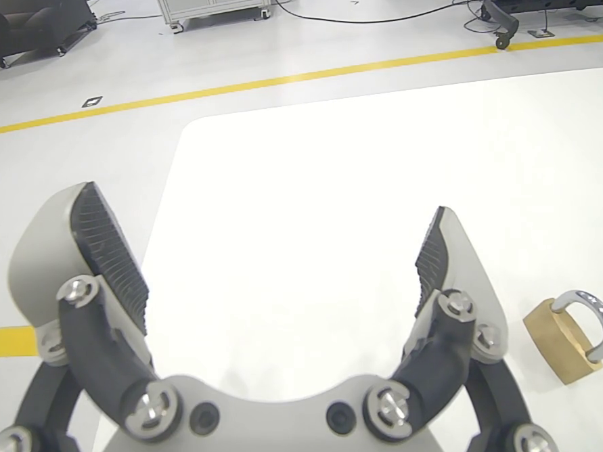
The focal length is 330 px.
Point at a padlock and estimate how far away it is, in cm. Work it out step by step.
Location: (570, 335)
Opposite edges: (555, 297), (598, 370)
Span in the image = √((598 − 555)² + (370 − 297)²) = 85 px
Physical span ≈ 4.7 cm
Depth = focal length × physical span ÷ span in the image = 330 × 4.7 ÷ 85 = 18.2 cm
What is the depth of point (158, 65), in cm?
265.8
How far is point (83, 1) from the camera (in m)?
3.712
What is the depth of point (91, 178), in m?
1.715
